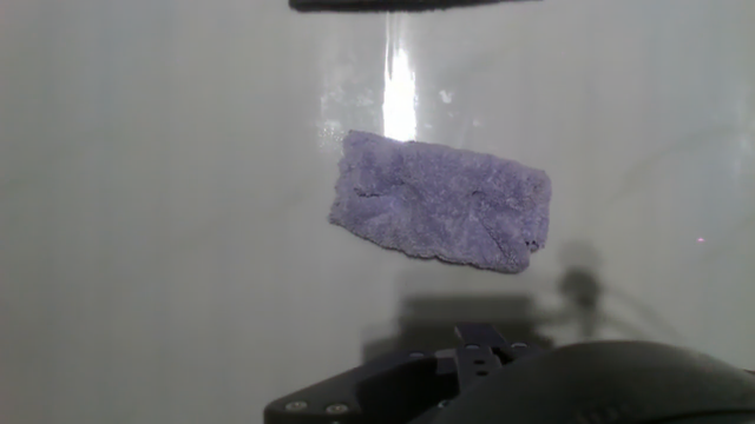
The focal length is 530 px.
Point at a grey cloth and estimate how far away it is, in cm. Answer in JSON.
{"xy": [446, 204], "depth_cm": 35.7}
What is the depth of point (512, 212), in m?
0.359
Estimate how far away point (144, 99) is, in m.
0.406
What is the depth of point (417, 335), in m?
0.403
